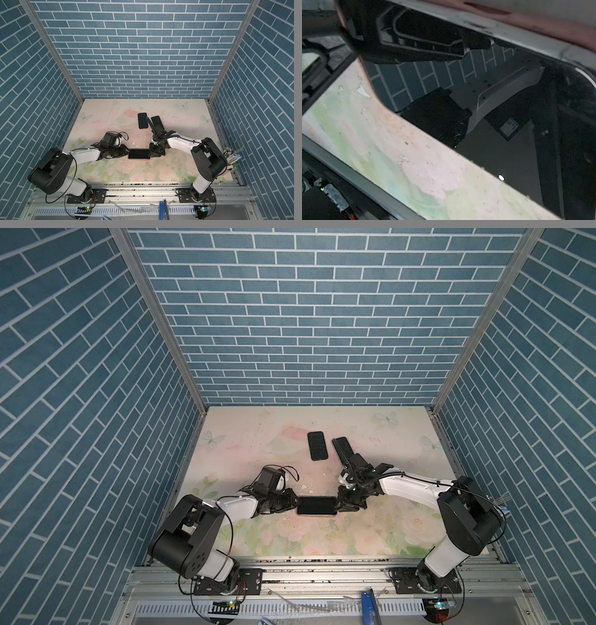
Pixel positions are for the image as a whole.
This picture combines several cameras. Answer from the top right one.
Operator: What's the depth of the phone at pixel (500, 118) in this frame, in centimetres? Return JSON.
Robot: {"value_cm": 11.9}
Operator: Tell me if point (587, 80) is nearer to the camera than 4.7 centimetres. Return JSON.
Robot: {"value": false}
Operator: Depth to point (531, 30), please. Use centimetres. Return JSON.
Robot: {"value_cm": 9.0}
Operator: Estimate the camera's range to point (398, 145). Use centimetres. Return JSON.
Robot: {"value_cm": 25.4}
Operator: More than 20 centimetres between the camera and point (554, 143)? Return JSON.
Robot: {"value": false}
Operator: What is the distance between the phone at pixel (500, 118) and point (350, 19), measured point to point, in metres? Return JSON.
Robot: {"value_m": 0.083}
